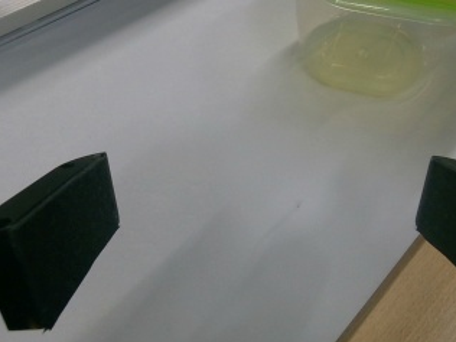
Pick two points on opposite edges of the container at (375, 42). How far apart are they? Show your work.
Actual size ~ 9.4 cm
Edge pixels: (300, 48), (450, 48)
Size in pixels = 450 - 300 = 150 px
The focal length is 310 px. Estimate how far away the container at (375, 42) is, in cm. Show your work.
Depth = focal length * actual size / size in pixels = 310 * 9.4 / 150 = 19.4 cm
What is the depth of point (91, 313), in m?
0.117
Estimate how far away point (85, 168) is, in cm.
7.2
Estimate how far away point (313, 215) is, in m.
0.137
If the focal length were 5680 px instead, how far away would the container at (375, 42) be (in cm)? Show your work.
Depth = focal length * actual size / size in pixels = 5680 * 9.4 / 150 = 355.9 cm
